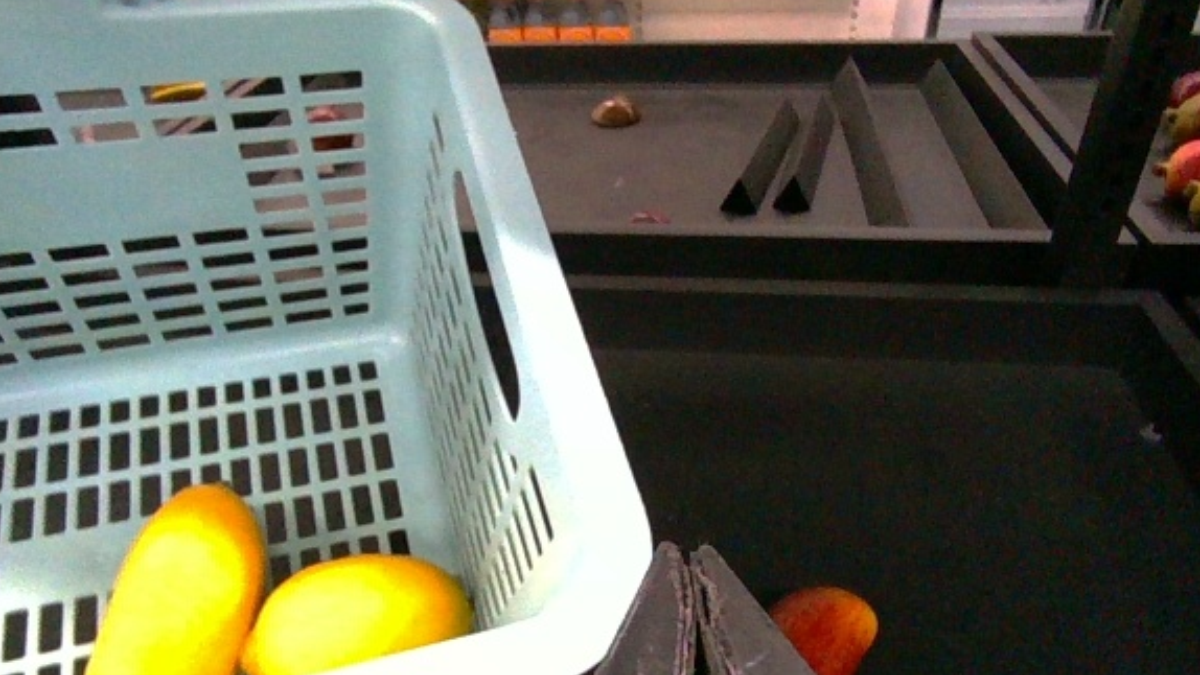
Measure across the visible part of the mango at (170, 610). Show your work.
True span ≈ 5.4 cm
Edges: (113, 591), (246, 635)
Apparent span = √((246 - 113)² + (635 - 591)²) = 140 px
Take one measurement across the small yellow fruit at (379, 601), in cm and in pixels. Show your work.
True span ≈ 8.3 cm
Edges: (248, 636), (457, 581)
Apparent span = √((457 - 248)² + (636 - 581)²) = 216 px
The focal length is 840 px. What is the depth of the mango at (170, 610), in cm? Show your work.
Distance from the camera = focal length · true span / apparent span = 840 · 5.4 / 140 = 32.4 cm
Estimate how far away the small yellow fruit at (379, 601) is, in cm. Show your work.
Distance from the camera = focal length · true span / apparent span = 840 · 8.3 / 216 = 32.3 cm
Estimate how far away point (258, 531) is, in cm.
35.8
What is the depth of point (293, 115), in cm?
34.6
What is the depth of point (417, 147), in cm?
36.6
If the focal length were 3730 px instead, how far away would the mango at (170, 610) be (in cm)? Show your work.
Distance from the camera = focal length · true span / apparent span = 3730 · 5.4 / 140 = 143.9 cm
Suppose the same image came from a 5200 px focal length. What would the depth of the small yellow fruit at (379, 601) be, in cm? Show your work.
Distance from the camera = focal length · true span / apparent span = 5200 · 8.3 / 216 = 199.8 cm
